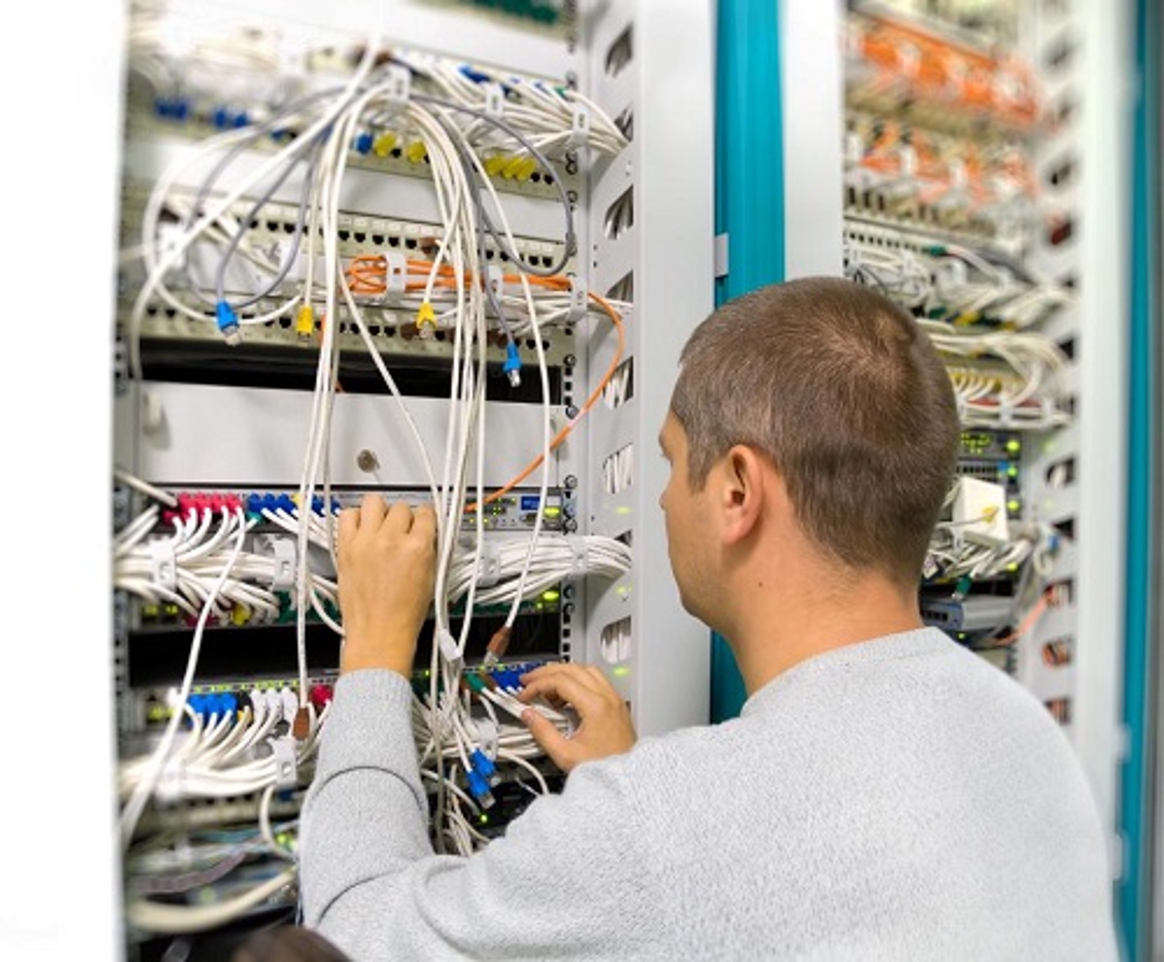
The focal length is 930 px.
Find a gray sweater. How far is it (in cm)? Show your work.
Location: (741, 832)
Edges: (301, 853), (1097, 818)
Apparent size = sqrt((1097 - 301)**2 + (853 - 818)**2) = 797 px
True size ~ 62.0 cm
Depth = focal length * true size / apparent size = 930 * 62.0 / 797 = 72.3 cm
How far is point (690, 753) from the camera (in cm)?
72.8
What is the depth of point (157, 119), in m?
0.961
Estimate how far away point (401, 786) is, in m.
0.875
